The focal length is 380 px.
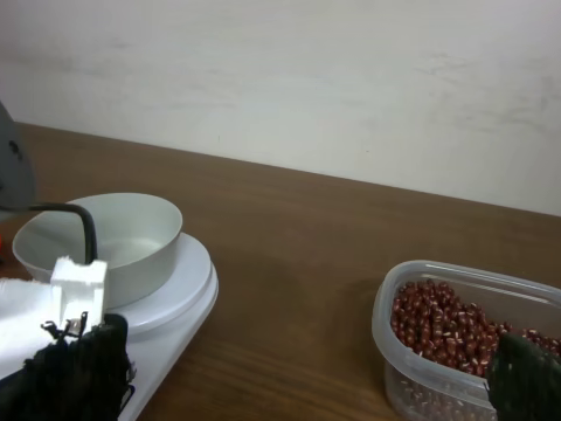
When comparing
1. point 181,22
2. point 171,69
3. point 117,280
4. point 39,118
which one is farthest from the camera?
point 39,118

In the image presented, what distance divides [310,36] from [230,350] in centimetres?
44.5

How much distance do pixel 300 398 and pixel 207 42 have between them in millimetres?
540

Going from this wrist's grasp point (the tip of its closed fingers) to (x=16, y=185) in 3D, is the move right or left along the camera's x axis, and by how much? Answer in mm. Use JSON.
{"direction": "left", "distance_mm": 98}

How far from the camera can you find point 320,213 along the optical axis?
1.727ft

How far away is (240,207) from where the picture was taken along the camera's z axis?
21.04 inches

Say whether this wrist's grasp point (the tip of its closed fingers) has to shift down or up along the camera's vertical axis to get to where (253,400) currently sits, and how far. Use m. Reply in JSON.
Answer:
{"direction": "down", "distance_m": 0.103}

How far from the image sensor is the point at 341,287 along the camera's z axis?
0.390 meters

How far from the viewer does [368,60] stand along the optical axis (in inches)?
21.09

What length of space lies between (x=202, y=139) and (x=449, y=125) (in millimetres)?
417

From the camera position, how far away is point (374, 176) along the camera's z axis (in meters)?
0.612

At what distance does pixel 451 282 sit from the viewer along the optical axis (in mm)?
292

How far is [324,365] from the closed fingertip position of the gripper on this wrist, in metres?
0.229

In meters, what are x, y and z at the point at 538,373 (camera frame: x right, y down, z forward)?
(0.052, 0.033, 0.071)

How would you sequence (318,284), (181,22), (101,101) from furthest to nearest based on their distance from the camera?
(101,101) → (181,22) → (318,284)

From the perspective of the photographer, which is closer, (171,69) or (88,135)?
(171,69)

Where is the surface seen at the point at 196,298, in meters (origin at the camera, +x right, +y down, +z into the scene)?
(-0.069, 0.074, 0.323)

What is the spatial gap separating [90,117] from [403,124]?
0.589 m

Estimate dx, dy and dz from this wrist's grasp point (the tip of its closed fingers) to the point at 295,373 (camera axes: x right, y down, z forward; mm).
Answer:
(4, 93, 202)

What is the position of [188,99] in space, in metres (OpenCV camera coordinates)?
(-0.157, -0.191, 0.670)

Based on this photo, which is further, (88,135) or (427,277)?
(88,135)

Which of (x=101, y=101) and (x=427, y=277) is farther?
(x=101, y=101)

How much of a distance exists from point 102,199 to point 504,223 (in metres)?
0.504

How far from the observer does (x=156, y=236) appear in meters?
0.366

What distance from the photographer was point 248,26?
22.71 inches

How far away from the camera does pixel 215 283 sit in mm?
352

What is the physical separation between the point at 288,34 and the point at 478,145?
12.81 inches
